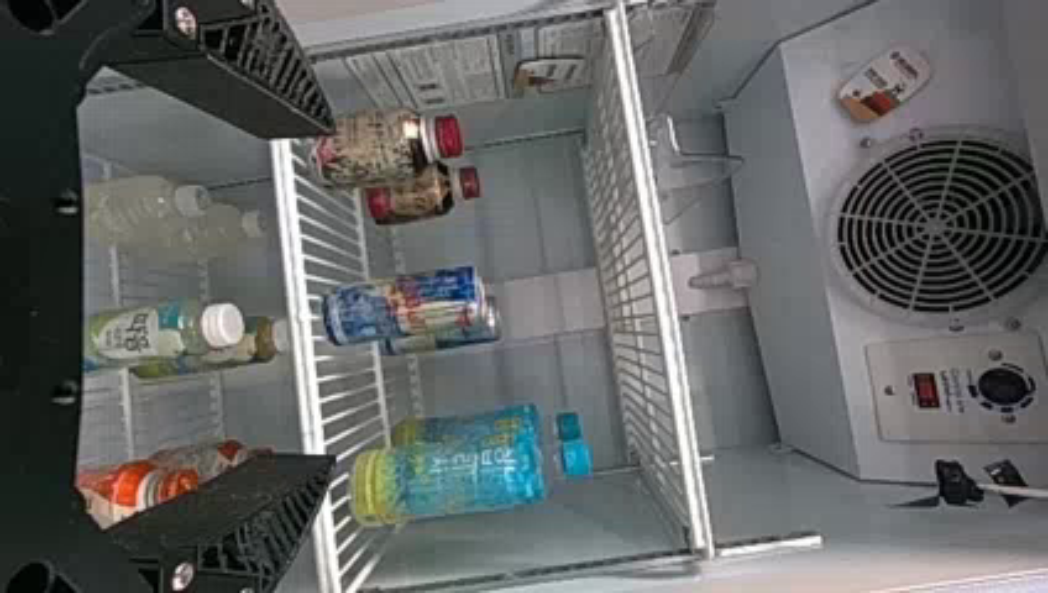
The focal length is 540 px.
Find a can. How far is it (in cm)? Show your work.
Position in the image: (423, 302)
Endpoints: (326, 318), (482, 294)
Size in pixels = √((482 - 326)² + (318 - 294)²) = 158 px
True size ≈ 13.1 cm
Distance from the camera = focal length · true size / size in pixels = 540 · 13.1 / 158 = 44.8 cm
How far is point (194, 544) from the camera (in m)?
0.108
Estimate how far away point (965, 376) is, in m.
0.485
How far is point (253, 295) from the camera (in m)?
0.761
